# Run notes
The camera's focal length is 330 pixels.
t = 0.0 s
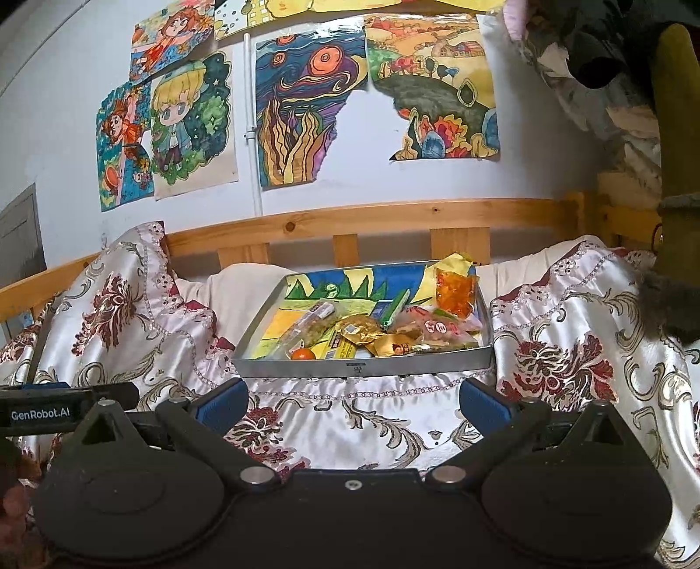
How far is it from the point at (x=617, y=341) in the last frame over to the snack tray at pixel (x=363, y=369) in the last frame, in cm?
31.9 cm
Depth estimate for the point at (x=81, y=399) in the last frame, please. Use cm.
12.3 cm
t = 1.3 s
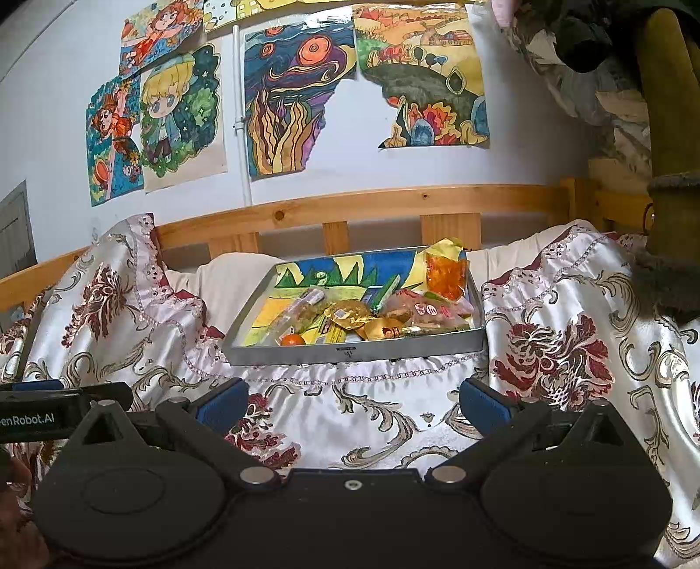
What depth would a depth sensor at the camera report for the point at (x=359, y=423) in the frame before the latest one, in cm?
32.7 cm
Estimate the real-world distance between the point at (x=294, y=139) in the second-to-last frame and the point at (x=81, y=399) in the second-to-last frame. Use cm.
65.0 cm
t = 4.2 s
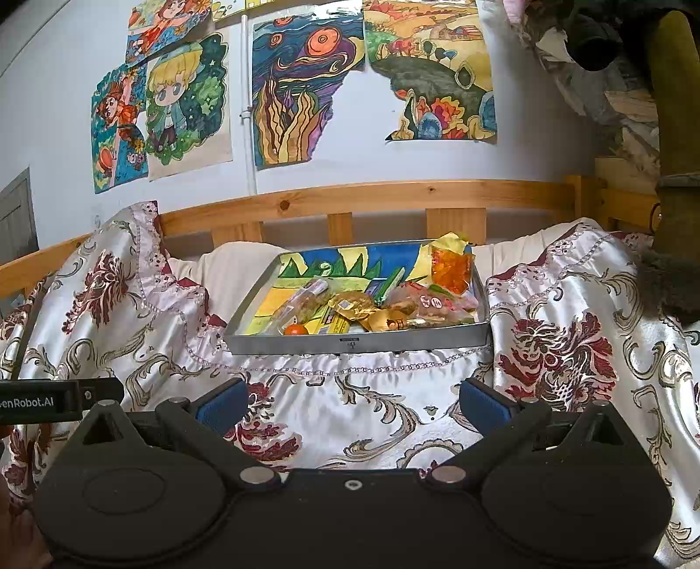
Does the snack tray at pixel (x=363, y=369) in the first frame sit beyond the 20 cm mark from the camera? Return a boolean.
true
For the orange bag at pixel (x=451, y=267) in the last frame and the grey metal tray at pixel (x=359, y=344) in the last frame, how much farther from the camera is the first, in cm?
5.9 cm
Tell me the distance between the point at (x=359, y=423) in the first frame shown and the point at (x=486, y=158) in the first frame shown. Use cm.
57.3 cm
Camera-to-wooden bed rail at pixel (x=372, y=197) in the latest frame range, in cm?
59.1 cm
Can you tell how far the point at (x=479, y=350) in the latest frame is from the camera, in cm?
35.7 cm
